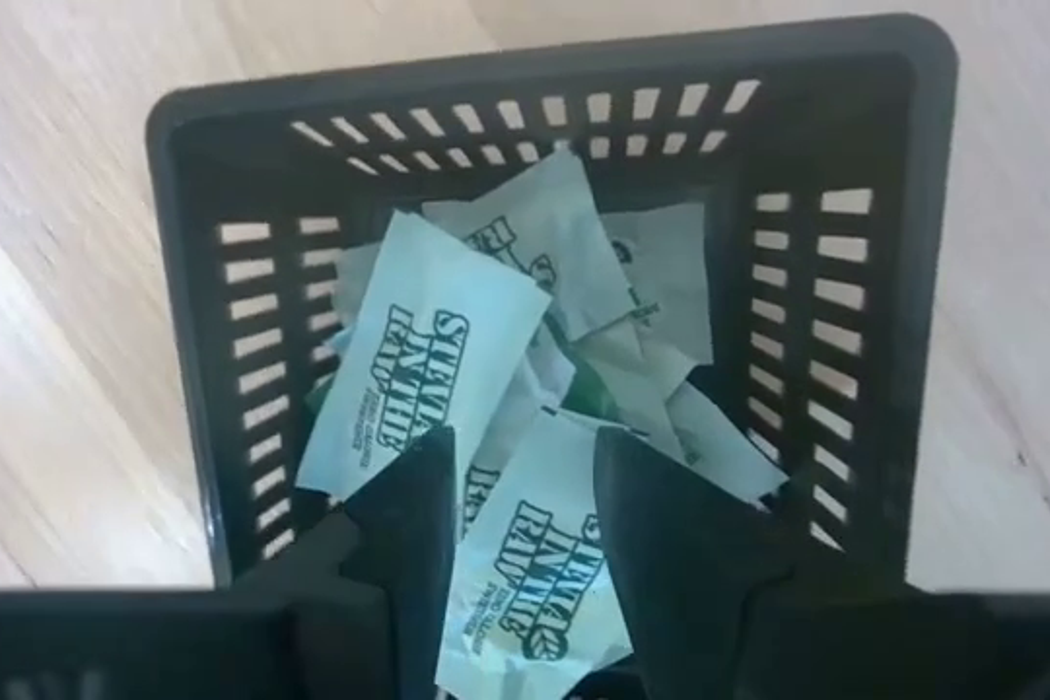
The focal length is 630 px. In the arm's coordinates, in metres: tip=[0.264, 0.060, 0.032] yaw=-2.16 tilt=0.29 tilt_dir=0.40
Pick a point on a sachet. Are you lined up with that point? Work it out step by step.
Sachet: at (531, 564)
Going straight down, the gripper lands at: (531, 445)
Error right in the image ≈ 0.001 m
Error up in the image ≈ -0.023 m
Image right, in the arm's axes = (cos(yaw), sin(yaw)) = (cos(-2.16), sin(-2.16)) = (-0.556, -0.831)
Image up, in the arm's axes = (-sin(yaw), cos(yaw)) = (0.831, -0.556)
Move = error right · image right + error up · image up = 0.001 · (-0.556, -0.831) + (-0.023) · (0.831, -0.556) = (-0.020, 0.012) m
Target = tip + move = (0.264, 0.060) + (-0.020, 0.012) = (0.244, 0.072) m
Distance to move = √((-0.020)² + 0.012²) = 0.023 m
Lined up (within 0.02 m)? 0.023 ≥ 0.02, so no
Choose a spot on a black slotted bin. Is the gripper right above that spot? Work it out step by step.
Black slotted bin: at (216, 292)
Going straight down, the gripper lands at: (531, 445)
Error right in the image ≈ -0.054 m
Error up in the image ≈ 0.027 m
Image right, in the arm's axes = (cos(yaw), sin(yaw)) = (cos(-2.16), sin(-2.16)) = (-0.556, -0.831)
Image up, in the arm's axes = (-sin(yaw), cos(yaw)) = (0.831, -0.556)
Move = error right · image right + error up · image up = -0.054 · (-0.556, -0.831) + 0.027 · (0.831, -0.556) = (0.052, 0.030) m
Target = tip + move = (0.264, 0.060) + (0.052, 0.030) = (0.316, 0.090) m
Distance to move = √(0.052² + 0.030²) = 0.060 m
Lined up (within 0.02 m)? 0.060 ≥ 0.02, so no
